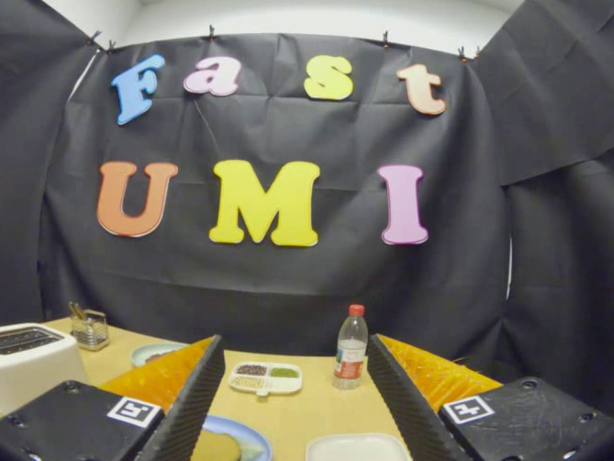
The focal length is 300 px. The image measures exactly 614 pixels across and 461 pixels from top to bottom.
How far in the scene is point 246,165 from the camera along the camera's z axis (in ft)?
3.235

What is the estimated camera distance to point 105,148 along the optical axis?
3.110ft

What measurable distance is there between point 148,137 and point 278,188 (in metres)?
0.579

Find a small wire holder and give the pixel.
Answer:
(88,327)

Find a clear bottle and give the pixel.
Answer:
(351, 348)

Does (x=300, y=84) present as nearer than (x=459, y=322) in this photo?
No

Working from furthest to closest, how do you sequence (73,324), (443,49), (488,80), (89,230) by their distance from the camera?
(443,49) → (488,80) → (89,230) → (73,324)

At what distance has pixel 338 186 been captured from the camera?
0.997 m

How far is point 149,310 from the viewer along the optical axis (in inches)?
34.33

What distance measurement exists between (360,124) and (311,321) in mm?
822

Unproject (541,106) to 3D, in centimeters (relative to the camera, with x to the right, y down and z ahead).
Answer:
(83.1, -47.1, 69.4)

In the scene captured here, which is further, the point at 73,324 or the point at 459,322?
the point at 459,322

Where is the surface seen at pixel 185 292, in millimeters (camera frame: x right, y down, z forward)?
(-396, 240, 899)

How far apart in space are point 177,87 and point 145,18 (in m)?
0.872

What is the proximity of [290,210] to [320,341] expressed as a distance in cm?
50.9

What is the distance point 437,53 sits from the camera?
3.420 feet

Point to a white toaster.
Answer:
(18, 364)

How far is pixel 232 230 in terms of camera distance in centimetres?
95.6

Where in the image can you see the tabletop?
(296,414)

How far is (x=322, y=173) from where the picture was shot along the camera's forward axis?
100.0 centimetres

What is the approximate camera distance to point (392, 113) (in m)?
1.024

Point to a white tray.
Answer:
[359, 456]

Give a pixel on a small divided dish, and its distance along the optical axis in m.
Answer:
(266,376), 0.582 m
